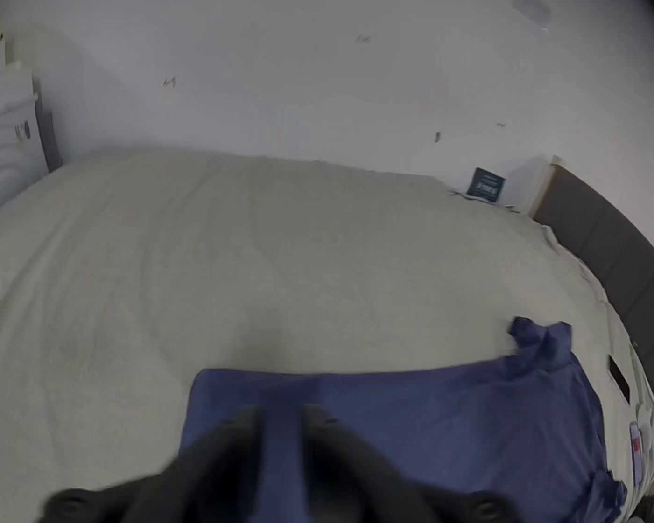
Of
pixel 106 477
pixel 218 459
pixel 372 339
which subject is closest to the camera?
pixel 218 459

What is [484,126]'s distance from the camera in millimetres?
869

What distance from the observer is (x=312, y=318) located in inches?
12.44

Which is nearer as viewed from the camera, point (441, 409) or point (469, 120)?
point (441, 409)

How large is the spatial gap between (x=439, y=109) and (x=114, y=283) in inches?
42.48

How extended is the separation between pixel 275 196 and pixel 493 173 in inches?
38.39

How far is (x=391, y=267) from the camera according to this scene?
43.6cm

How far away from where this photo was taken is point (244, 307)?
1.000 feet

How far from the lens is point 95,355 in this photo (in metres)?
0.199

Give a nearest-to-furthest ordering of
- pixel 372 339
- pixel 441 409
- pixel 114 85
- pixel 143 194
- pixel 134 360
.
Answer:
pixel 134 360 < pixel 441 409 < pixel 372 339 < pixel 143 194 < pixel 114 85

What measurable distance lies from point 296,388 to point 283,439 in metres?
0.053

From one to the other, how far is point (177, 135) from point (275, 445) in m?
1.018

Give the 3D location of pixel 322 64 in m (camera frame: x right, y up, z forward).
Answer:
(0.015, 0.651, 0.729)

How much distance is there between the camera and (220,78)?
713 millimetres

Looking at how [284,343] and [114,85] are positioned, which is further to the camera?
[114,85]

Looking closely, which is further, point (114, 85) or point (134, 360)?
point (114, 85)

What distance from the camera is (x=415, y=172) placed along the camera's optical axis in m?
0.984

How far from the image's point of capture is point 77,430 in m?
0.134

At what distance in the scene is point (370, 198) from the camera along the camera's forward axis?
665 mm

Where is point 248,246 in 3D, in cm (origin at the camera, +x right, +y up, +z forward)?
(-12.1, 2.5, 39.9)

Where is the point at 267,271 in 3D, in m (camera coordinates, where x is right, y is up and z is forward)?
(-0.082, -0.014, 0.362)

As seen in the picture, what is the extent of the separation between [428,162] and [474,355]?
33.10 inches

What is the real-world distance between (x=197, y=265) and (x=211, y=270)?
2.3 centimetres
